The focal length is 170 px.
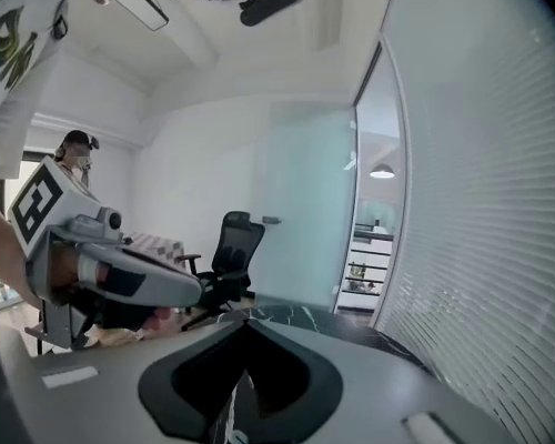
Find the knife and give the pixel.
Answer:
[240,442]

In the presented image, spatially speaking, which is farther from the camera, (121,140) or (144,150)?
(144,150)

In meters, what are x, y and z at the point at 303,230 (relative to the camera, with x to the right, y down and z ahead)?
(0.268, 0.083, 1.726)

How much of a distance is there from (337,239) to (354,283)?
74.8 centimetres

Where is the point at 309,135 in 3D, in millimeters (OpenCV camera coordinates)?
(342, -888, 1670)

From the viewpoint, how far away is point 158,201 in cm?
196.1

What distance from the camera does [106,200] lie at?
5.376ft

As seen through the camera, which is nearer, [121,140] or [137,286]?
[137,286]

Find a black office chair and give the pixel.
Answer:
(233, 248)

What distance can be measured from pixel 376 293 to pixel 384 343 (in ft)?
5.848

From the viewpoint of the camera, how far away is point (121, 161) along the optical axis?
182.6 cm

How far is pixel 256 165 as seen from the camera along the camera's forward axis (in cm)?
175.2

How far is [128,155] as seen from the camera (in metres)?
1.926

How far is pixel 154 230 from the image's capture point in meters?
1.998

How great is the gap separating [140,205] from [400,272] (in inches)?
117.20

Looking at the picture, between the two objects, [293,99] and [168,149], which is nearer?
[293,99]

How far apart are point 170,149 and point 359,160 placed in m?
2.272

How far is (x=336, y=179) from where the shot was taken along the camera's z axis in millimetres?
1661

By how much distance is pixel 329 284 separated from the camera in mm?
1723
